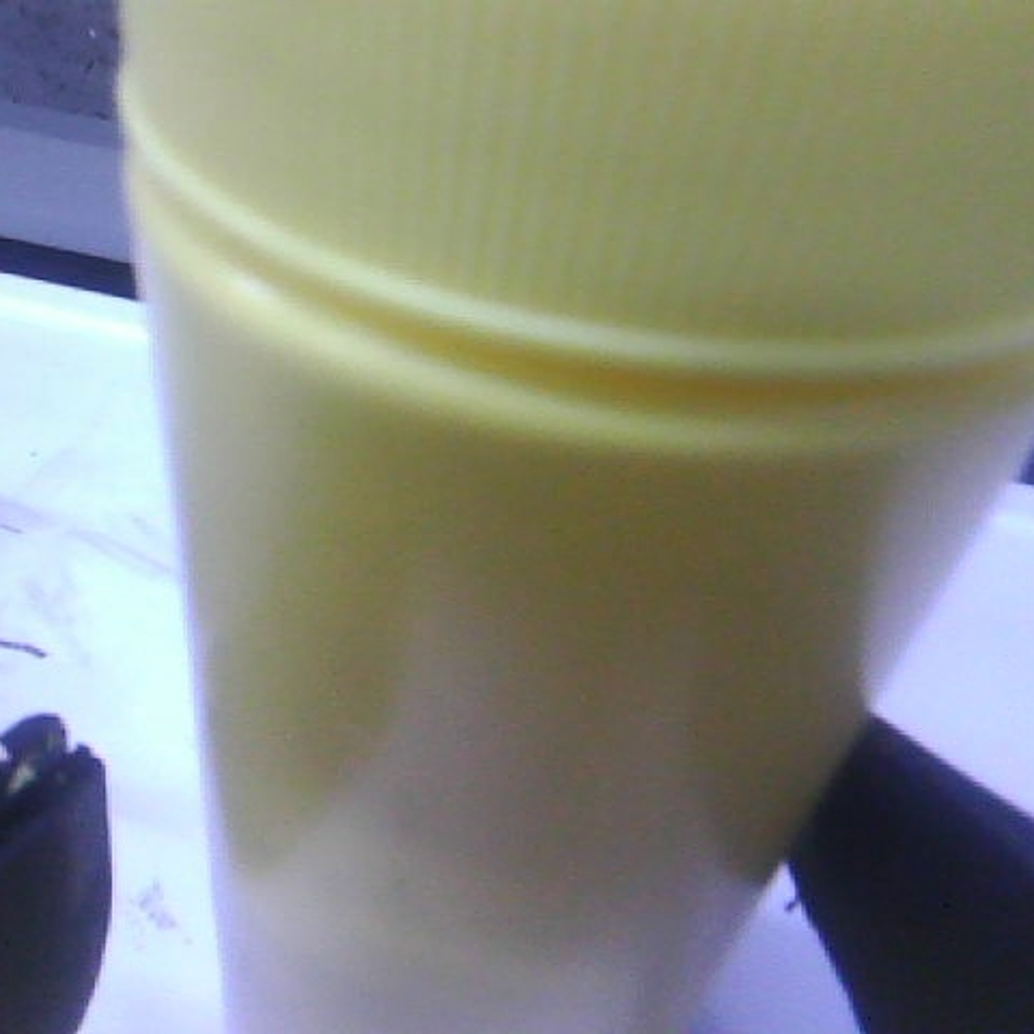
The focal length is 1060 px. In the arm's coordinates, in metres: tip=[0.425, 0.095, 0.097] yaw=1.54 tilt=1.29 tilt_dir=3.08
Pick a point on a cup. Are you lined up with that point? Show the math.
Cup: at (617, 350)
Where the gripper would land if it went straight down: (442, 783)
Offset right in the picture ≈ 0.007 m
Offset up in the picture ≈ -0.010 m, after correcting for the viewing angle (in raw pixels, the point is above the landing spot)
Picture right, in the arm's axes = (cos(yaw), sin(yaw)) = (cos(1.54), sin(1.54)) = (0.031, 1.000)
Picture up, in the arm's axes = (-sin(yaw), cos(yaw)) = (-1.000, 0.031)
Move = offset right × picture right + offset up × picture up = 0.007 × (0.031, 1.000) + (-0.010) × (-1.000, 0.031) = (0.010, 0.007) m
New position = tip + move = (0.425, 0.095) + (0.010, 0.007) = (0.435, 0.102) m
Length of the move = √(0.010² + 0.007²) = 0.012 m
Lined up (within 0.02 m)? 0.012 < 0.02, so yes
